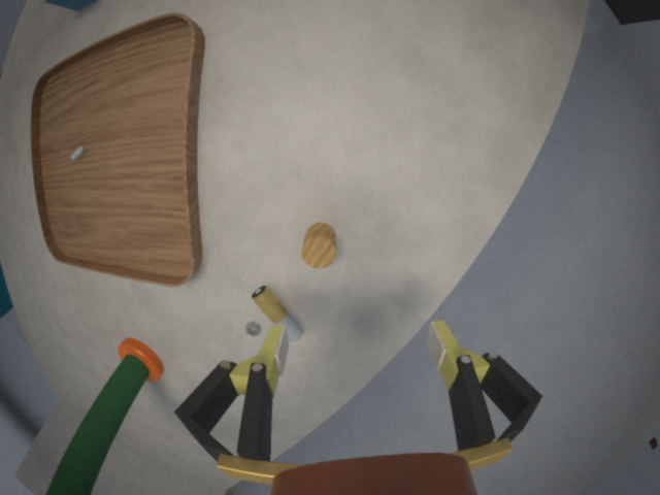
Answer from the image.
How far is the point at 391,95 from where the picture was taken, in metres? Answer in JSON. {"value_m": 0.190}
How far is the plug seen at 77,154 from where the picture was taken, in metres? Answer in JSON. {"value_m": 0.187}
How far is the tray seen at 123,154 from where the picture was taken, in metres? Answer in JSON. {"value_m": 0.201}
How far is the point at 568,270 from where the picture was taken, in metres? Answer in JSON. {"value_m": 0.177}
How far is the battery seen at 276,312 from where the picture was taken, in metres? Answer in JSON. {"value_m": 0.256}
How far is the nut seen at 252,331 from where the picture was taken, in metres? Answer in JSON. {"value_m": 0.288}
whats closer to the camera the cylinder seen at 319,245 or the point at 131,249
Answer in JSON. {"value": "cylinder seen at 319,245"}
